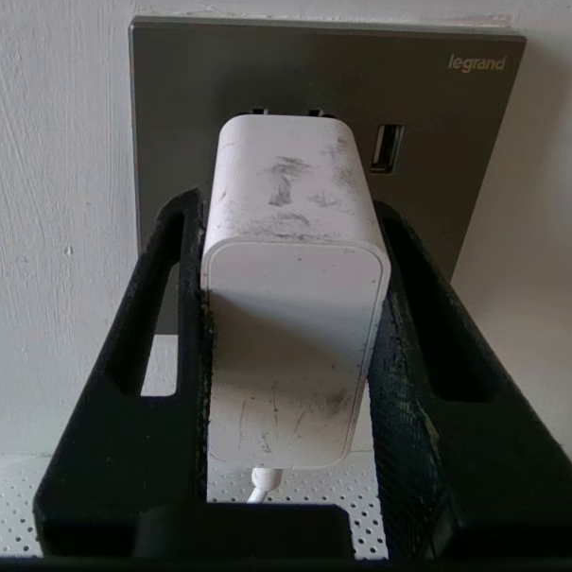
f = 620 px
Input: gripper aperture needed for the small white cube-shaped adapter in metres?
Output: About 0.029 metres
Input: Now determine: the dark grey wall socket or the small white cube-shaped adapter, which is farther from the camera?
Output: The dark grey wall socket
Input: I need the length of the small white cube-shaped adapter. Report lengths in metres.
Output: About 0.069 metres
